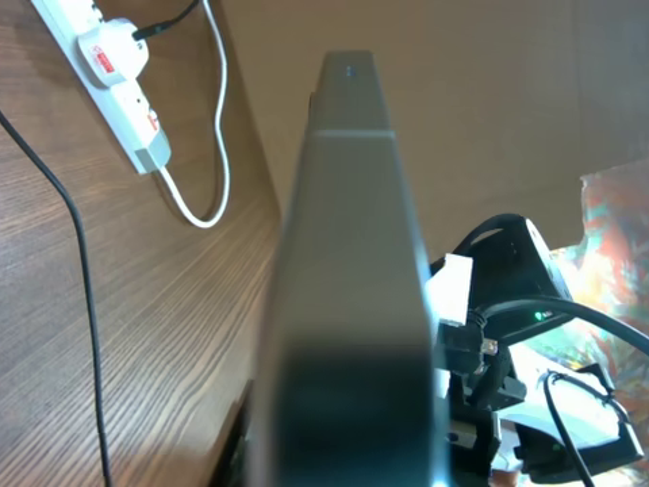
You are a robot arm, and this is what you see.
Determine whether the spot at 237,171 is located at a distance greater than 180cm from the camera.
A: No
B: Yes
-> A
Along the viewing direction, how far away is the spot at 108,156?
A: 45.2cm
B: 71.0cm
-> A
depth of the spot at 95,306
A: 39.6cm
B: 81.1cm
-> A
